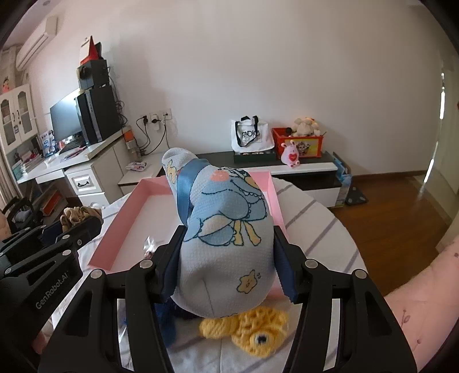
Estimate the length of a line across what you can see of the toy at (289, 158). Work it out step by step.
True size ≈ 15.1 cm
Endpoints: (289, 144), (290, 167)
Size in the image = sqrt((290 - 289)^2 + (167 - 144)^2) = 23 px
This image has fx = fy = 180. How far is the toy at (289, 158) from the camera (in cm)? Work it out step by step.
Distance = focal length * true size / size in the image = 180 * 15.1 / 23 = 118.2 cm
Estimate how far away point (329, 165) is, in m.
1.118
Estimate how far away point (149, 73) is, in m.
1.054
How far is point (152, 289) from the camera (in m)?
0.060
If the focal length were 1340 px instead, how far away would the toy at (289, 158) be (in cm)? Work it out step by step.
Distance = focal length * true size / size in the image = 1340 * 15.1 / 23 = 879.7 cm
